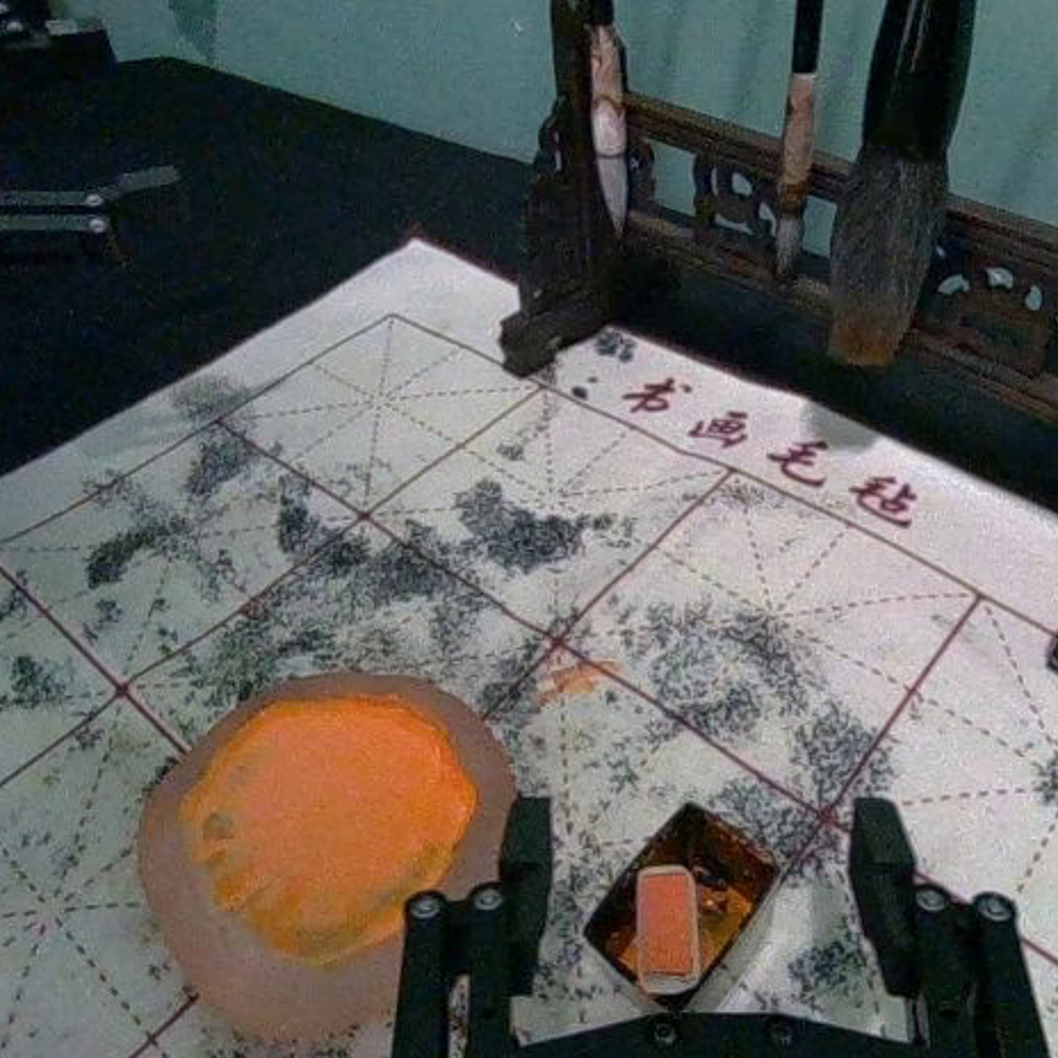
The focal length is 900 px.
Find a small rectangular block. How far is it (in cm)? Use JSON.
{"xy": [666, 926], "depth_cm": 15.8}
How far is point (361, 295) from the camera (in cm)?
44.1
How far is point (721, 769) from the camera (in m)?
0.258
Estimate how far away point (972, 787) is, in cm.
24.9
